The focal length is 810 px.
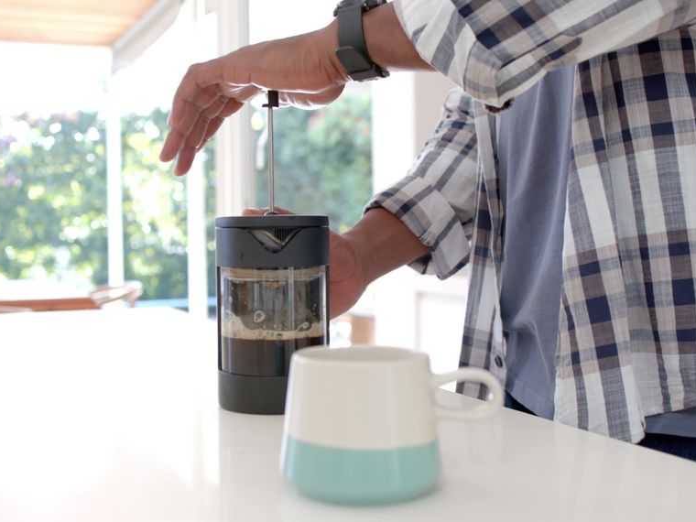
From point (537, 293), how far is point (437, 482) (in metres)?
0.55

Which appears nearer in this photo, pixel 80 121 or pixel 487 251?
pixel 487 251

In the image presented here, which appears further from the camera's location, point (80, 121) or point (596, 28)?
point (80, 121)

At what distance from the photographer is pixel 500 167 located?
1142mm

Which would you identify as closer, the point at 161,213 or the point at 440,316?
the point at 440,316

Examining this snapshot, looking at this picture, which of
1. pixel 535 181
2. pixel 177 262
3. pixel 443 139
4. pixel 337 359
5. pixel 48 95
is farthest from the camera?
pixel 177 262

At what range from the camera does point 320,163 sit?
1001cm

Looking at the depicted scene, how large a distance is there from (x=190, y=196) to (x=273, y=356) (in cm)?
427

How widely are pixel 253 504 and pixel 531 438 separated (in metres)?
0.26

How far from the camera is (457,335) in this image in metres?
3.14

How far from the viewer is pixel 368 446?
0.47 m

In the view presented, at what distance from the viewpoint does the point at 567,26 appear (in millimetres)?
712

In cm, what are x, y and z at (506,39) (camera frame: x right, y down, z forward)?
(14, -19, 72)

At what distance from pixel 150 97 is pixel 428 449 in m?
7.38

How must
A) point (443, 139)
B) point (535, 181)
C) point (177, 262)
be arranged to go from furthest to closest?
point (177, 262) > point (443, 139) > point (535, 181)

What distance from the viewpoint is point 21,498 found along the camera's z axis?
1.68ft

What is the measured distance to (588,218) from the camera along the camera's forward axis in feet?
2.94

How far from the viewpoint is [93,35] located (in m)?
5.78

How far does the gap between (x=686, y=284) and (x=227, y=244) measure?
49cm

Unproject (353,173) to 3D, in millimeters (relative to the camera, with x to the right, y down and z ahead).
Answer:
(59, -1086, 10091)

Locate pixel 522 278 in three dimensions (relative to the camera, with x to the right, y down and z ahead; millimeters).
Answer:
(231, 24, 1098)

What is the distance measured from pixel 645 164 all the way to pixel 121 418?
0.60 m

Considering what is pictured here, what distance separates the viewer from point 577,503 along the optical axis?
51 cm
